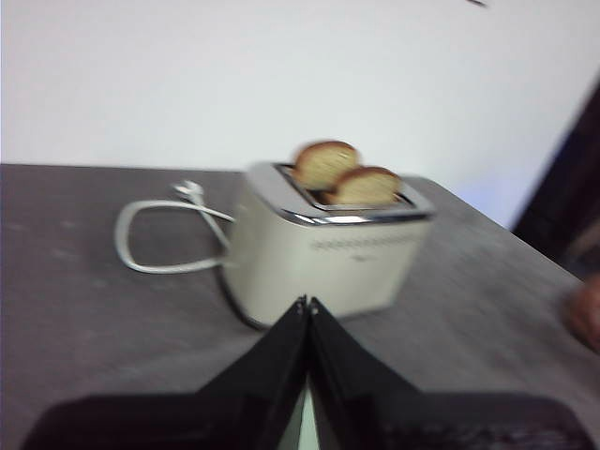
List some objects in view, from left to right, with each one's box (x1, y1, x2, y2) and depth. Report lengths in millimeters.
1. white toaster: [222, 163, 433, 326]; 466 mm
2. toasted bread slice: [292, 142, 359, 190]; 545 mm
3. toasted bread slice: [323, 167, 401, 204]; 502 mm

